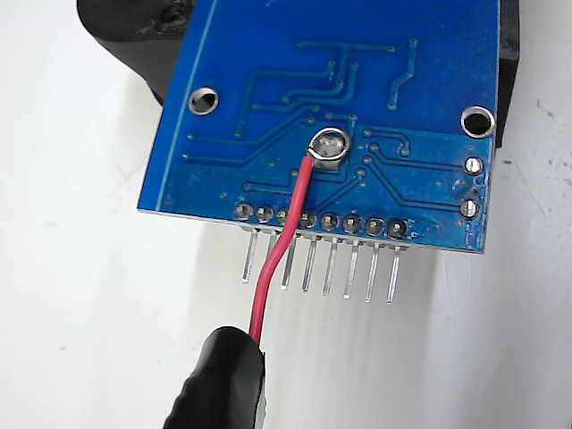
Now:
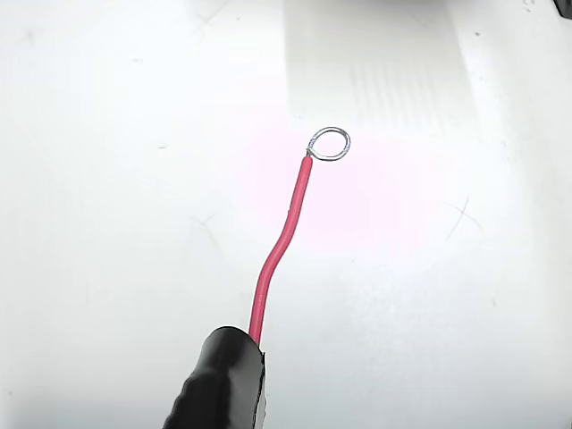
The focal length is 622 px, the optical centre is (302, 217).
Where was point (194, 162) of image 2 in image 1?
[89, 381]
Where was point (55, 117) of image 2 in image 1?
out of view
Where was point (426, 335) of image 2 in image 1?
out of view
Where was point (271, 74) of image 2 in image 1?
[178, 280]
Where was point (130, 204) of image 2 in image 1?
[36, 407]
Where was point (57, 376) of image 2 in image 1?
out of view
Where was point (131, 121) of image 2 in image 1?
[42, 312]
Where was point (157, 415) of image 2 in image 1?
out of view
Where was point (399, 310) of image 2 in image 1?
out of view
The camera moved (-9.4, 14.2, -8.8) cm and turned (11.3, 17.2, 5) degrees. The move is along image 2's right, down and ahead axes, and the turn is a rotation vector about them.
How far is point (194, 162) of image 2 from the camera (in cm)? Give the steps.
Same point in image 1: (89, 381)
Lens distortion: too large to triangulate
Depth by eye ≈ 26.5 cm
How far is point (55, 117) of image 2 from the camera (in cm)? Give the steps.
Same point in image 1: out of view, so can't triangulate
Depth by eye ≈ 27.8 cm
